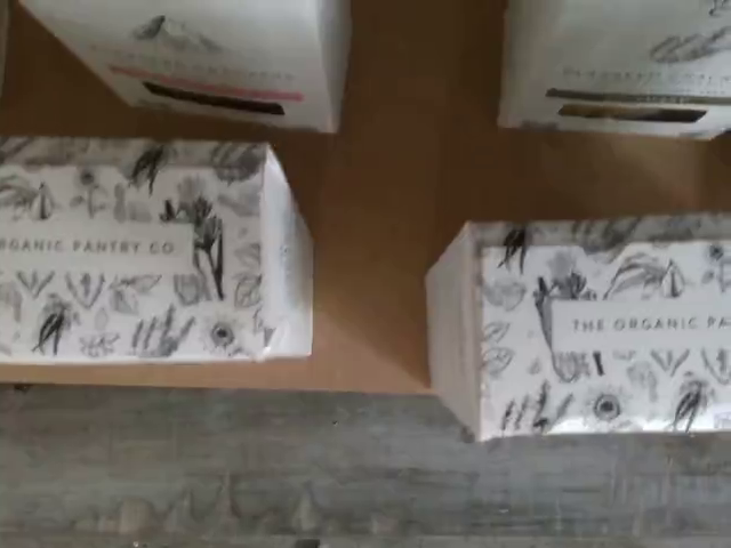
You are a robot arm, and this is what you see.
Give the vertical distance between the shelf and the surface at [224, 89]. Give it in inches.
2.1 in
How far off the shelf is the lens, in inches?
15.0 in
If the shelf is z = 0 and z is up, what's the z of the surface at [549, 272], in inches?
7.4 in
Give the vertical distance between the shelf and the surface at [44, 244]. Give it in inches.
7.3 in
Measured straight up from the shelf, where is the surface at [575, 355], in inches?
7.3 in
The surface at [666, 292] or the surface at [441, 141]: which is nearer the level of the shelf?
the surface at [441, 141]
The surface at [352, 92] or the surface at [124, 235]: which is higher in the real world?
the surface at [124, 235]
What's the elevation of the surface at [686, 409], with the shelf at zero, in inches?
7.3 in
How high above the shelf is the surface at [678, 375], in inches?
7.3 in
